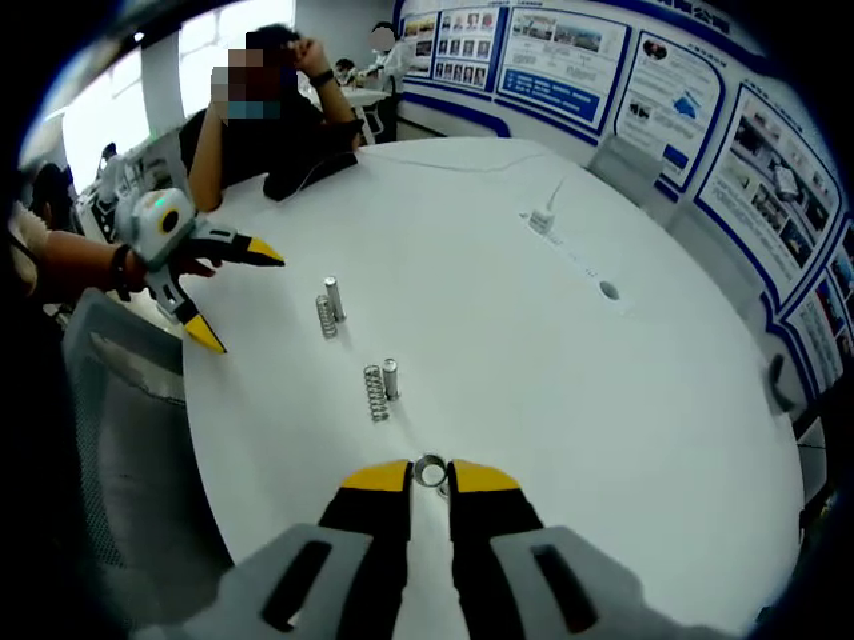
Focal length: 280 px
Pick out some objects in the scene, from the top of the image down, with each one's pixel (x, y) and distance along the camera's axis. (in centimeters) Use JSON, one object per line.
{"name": "gray mesh chair", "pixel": [631, 171], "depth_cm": 124.0}
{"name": "white plug", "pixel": [541, 220], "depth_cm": 43.5}
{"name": "silver metal cylinder", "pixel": [331, 283], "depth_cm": 25.7}
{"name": "metal spring", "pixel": [324, 311], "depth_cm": 30.0}
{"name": "silver metal cylinder", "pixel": [390, 367], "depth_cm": 21.2}
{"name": "metal spring", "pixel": [378, 404], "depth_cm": 25.1}

